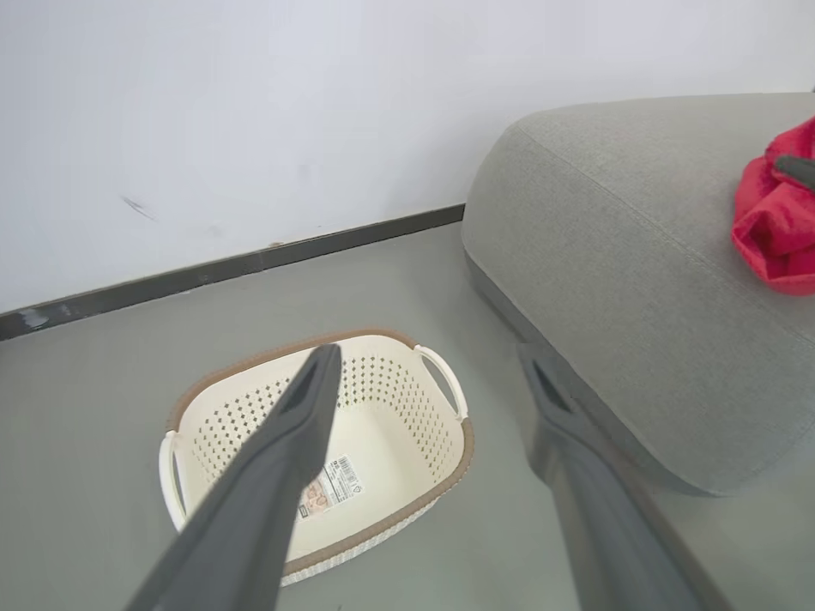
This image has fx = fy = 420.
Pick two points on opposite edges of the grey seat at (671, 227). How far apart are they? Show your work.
True span ~ 49.5 cm
Edges: (603, 103), (798, 455)
Span in the image = sqrt((798 - 603)**2 + (455 - 103)**2) = 402 px
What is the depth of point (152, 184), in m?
0.616
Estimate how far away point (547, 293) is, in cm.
58.6
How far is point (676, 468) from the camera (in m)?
0.491
